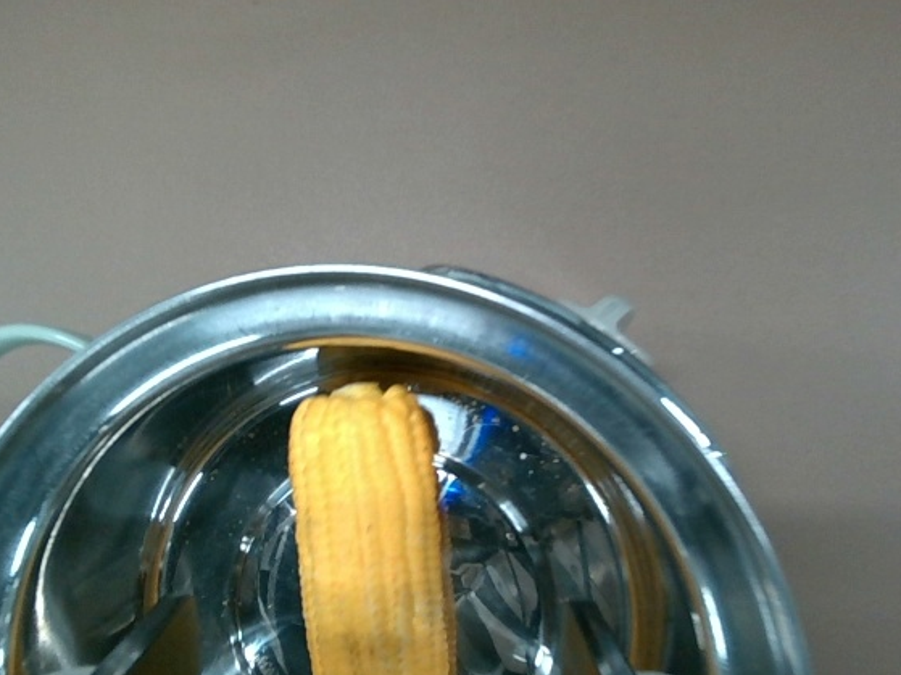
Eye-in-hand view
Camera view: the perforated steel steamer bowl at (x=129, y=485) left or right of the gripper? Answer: left
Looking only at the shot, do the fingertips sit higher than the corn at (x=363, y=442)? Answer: no
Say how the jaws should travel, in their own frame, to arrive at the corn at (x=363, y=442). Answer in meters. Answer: left 0.008 / up 0.039 / forward 0.033
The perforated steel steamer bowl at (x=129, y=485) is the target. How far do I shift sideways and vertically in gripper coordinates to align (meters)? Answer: left 0.086 / up 0.023
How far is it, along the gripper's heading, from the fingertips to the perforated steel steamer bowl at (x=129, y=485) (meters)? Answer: 0.043
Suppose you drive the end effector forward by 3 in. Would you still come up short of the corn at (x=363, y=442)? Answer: no
